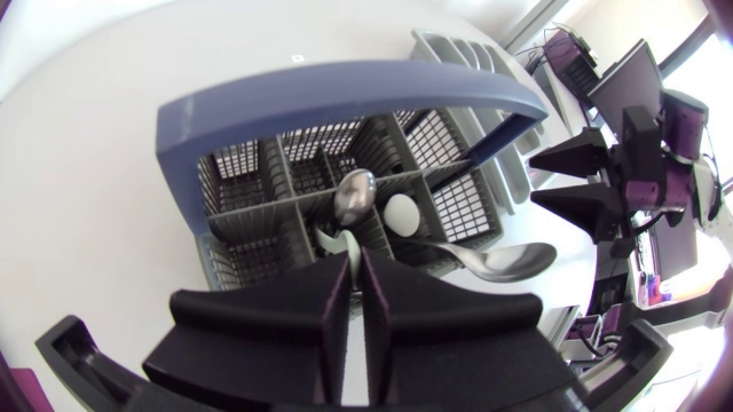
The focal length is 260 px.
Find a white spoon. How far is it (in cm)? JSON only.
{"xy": [402, 214], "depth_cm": 16.7}
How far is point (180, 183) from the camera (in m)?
0.068
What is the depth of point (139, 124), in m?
0.234
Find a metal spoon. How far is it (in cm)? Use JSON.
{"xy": [356, 196], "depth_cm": 16.2}
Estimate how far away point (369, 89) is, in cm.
6.8
